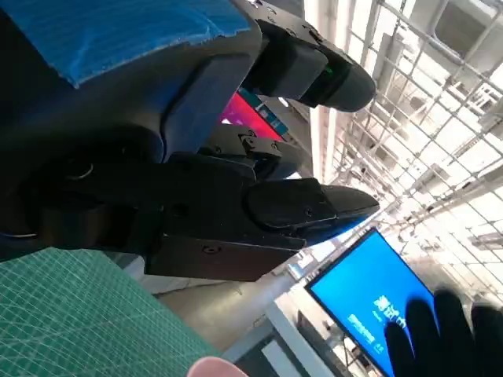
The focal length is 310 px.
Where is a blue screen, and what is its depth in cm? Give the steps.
Location: (369, 301)
Edge pixels: (347, 332), (413, 273)
Size in pixels = sqrt((413 - 347)^2 + (332 - 273)^2) = 89 px
Real size: about 31.7 cm
Distance = focal length * real size / size in pixels = 310 * 31.7 / 89 = 110.4 cm
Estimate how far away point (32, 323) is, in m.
0.259
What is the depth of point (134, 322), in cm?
39.0
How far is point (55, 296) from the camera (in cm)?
30.1
